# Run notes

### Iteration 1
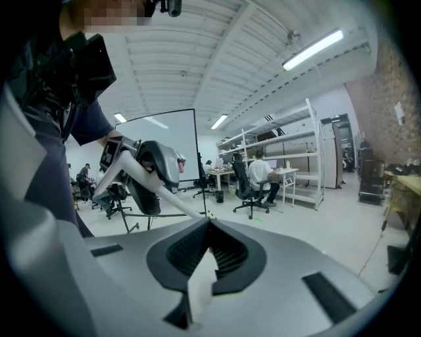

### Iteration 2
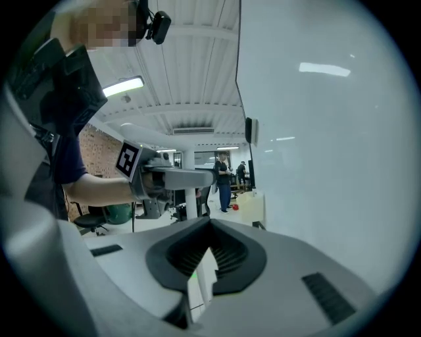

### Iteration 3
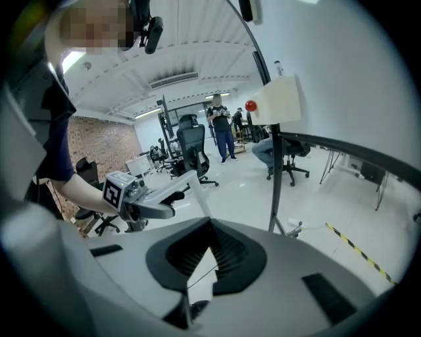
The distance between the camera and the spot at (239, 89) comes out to 12.5 feet.
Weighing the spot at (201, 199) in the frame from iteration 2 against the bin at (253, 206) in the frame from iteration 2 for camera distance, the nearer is the bin at (253, 206) in the frame from iteration 2.
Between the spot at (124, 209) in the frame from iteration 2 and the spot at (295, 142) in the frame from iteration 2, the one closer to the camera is the spot at (295, 142) in the frame from iteration 2.
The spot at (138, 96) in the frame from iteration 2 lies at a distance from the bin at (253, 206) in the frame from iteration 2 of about 9.2 feet.
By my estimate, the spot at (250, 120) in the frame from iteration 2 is 1.2 feet from the camera.
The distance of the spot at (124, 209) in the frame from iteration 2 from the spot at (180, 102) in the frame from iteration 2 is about 10.3 feet.
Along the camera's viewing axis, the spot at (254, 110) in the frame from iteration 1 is 9.9 feet out.
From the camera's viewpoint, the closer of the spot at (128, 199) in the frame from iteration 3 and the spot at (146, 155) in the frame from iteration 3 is the spot at (128, 199) in the frame from iteration 3.
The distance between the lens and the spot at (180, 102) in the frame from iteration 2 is 7.1 feet.
